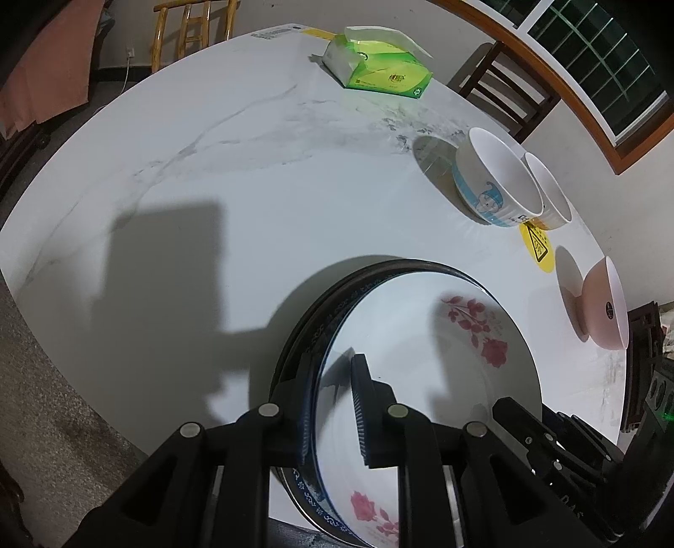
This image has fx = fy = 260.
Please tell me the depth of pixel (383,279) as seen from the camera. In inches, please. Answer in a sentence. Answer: The camera is separated from pixel (383,279) by 5.7 inches.
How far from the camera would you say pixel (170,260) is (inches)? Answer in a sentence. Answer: Pixel (170,260) lies at roughly 5.8 inches from the camera.
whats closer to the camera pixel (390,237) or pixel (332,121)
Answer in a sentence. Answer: Of pixel (390,237) and pixel (332,121), the camera is closer to pixel (390,237).
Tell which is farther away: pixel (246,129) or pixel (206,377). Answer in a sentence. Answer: Checking pixel (246,129) against pixel (206,377), the farther from the camera turns out to be pixel (246,129).
